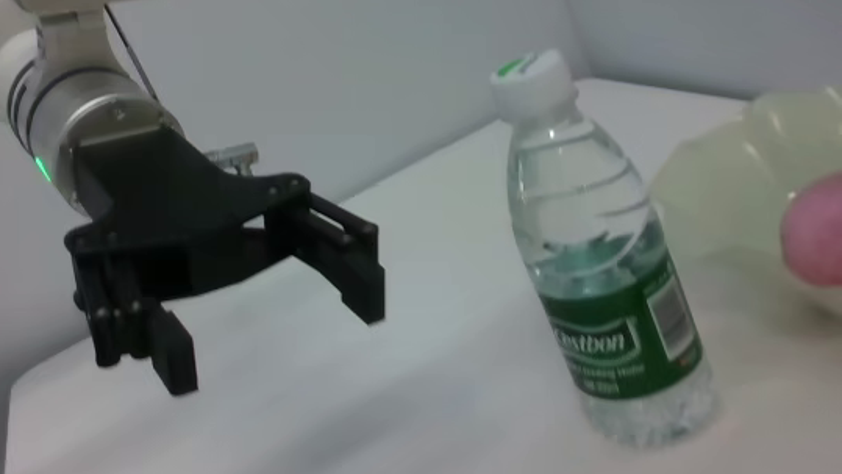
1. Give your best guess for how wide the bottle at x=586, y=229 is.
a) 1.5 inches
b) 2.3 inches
b)
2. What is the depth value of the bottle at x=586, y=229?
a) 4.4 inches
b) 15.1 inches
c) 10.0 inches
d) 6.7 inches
b)
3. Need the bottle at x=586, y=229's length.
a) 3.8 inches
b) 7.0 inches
b)
